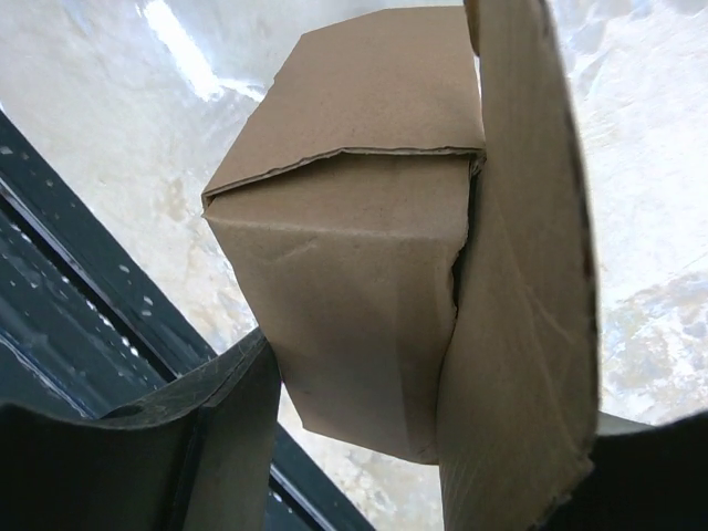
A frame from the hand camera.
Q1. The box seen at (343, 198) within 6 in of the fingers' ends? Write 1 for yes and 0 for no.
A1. 1

